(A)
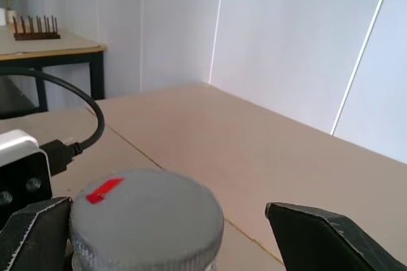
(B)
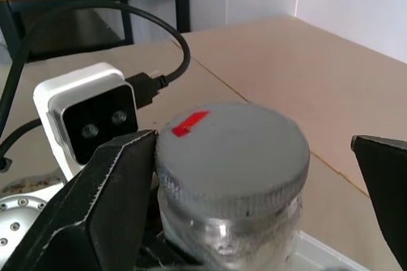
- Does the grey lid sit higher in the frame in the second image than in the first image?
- Yes
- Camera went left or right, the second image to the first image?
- Right
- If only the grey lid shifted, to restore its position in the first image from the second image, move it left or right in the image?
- Left
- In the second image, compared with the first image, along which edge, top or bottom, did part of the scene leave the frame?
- Top
